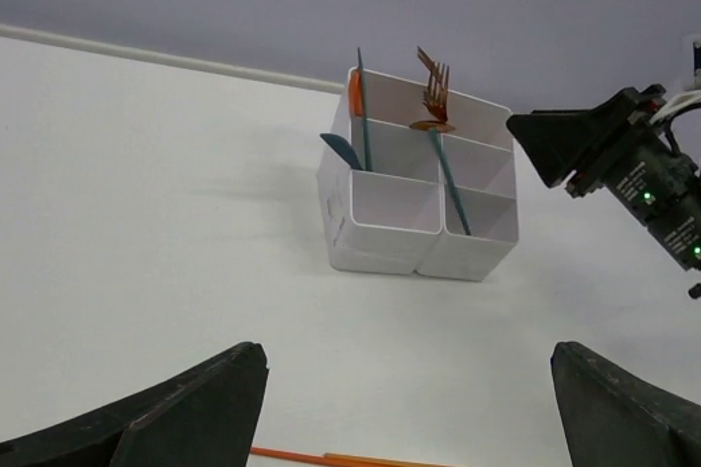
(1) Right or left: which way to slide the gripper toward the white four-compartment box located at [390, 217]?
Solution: left
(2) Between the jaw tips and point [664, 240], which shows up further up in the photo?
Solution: point [664, 240]
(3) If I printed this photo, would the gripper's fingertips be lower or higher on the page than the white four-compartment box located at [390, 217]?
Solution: lower
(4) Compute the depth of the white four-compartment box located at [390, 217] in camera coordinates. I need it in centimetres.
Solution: approx. 52.4 cm
